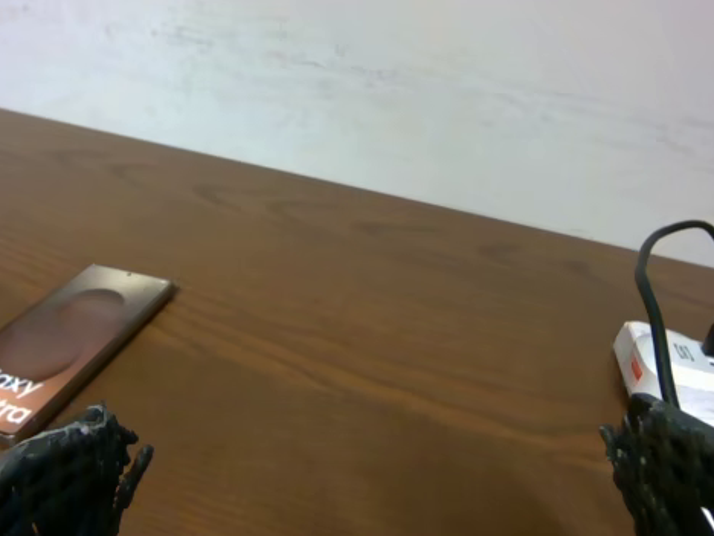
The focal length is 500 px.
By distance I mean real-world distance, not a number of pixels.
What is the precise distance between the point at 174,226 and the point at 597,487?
0.405 meters

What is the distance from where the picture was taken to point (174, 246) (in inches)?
17.67

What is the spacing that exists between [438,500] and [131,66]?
23.40 inches

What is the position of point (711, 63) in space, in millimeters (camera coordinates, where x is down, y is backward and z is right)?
(-194, -463, 336)

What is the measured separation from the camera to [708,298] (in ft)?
1.540

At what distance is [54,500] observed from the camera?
76 millimetres

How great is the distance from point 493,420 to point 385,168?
355 millimetres

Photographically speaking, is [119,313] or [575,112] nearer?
[119,313]

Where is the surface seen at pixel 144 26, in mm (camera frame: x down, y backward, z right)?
(-281, -573, -248)

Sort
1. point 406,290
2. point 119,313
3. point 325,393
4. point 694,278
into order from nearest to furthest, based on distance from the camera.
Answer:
point 325,393, point 119,313, point 406,290, point 694,278

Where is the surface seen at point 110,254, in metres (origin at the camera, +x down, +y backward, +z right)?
(-0.012, -0.426, -0.213)

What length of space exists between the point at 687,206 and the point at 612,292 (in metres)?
0.163

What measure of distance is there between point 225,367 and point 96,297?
0.400 ft

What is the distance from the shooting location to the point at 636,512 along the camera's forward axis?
82mm

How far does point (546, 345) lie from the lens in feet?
1.258

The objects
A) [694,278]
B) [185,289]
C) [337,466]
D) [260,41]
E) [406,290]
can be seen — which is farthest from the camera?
[260,41]

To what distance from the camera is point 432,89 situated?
1.743 ft

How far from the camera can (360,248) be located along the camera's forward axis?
0.482 meters

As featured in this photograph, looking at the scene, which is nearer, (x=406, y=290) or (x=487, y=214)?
(x=406, y=290)

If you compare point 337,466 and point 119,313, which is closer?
point 337,466

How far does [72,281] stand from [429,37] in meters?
0.403

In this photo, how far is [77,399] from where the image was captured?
29.5 centimetres

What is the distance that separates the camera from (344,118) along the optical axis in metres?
0.567
